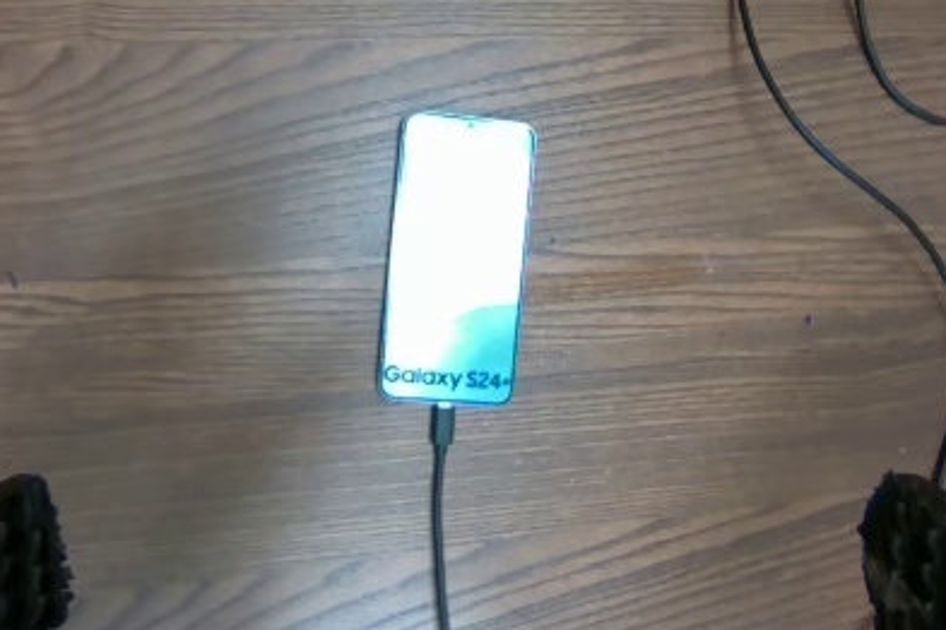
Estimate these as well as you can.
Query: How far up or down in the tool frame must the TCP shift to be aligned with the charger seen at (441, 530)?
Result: down: 26.1 cm
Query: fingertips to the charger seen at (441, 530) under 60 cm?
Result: yep
